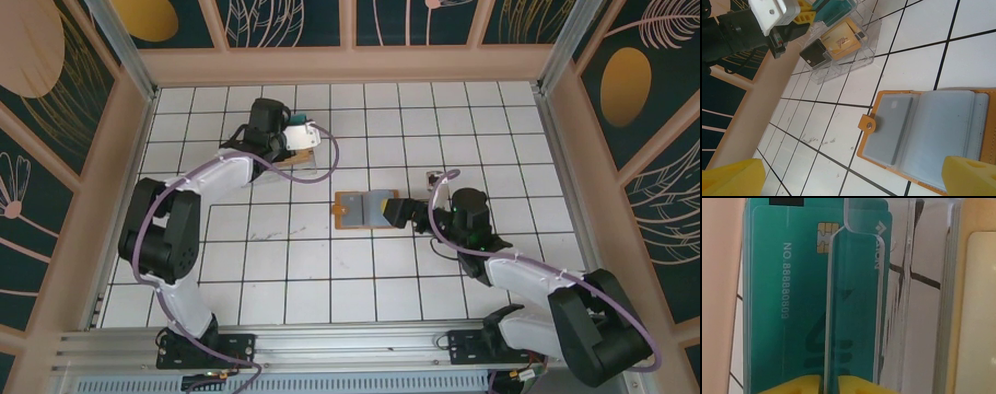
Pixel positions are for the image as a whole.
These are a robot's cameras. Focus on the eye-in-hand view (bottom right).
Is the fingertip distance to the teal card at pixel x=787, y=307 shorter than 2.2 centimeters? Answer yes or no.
No.
